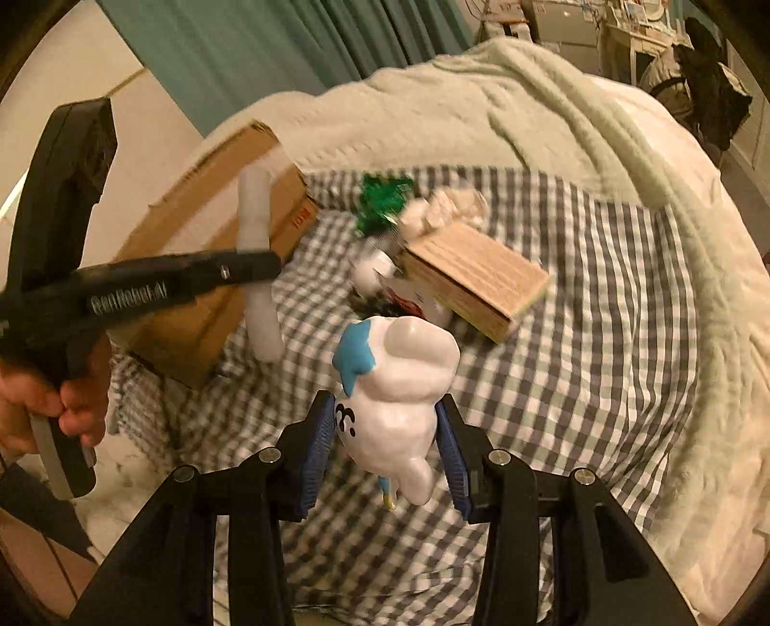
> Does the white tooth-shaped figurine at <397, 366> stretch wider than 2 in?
nope
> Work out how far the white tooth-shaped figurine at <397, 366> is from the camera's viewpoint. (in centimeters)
10.0 cm
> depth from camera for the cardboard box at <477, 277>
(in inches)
8.1 in
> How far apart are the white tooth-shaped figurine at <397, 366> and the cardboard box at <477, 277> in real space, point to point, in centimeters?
13.2 cm
